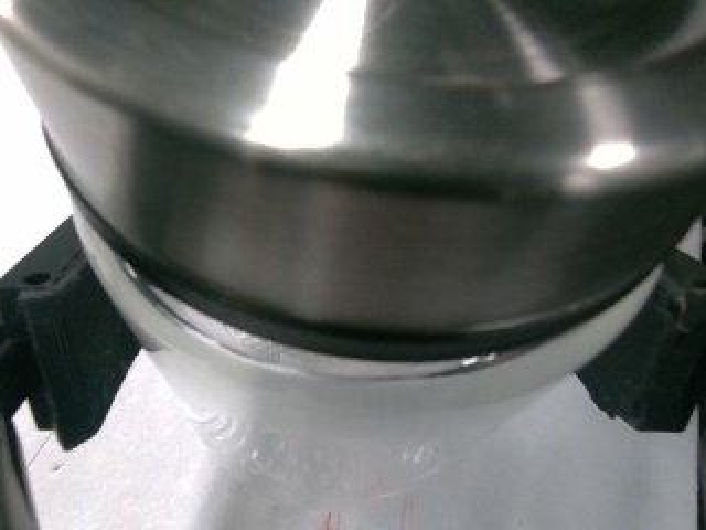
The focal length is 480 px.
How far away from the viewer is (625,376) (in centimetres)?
8.7

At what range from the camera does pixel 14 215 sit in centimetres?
18.8

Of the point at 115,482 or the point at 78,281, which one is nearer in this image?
the point at 78,281

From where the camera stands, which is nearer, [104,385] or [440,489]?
[104,385]

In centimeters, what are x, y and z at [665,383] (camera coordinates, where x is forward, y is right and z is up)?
(8.2, 5.0, -1.9)

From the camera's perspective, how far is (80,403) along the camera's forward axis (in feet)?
0.25

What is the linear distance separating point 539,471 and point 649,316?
10.7 centimetres

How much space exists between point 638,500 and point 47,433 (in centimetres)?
19.8

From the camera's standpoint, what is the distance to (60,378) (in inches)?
2.87

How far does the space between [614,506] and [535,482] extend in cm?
2.6

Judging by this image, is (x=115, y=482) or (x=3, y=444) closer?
(x=3, y=444)

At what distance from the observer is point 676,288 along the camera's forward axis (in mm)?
79

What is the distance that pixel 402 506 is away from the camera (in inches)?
6.10

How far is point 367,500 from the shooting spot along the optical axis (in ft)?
0.50

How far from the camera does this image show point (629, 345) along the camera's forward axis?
86mm

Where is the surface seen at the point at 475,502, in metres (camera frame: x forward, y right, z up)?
(0.159, 0.039, -0.077)

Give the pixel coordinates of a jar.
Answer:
(371, 440)

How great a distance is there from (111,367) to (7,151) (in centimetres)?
18.0
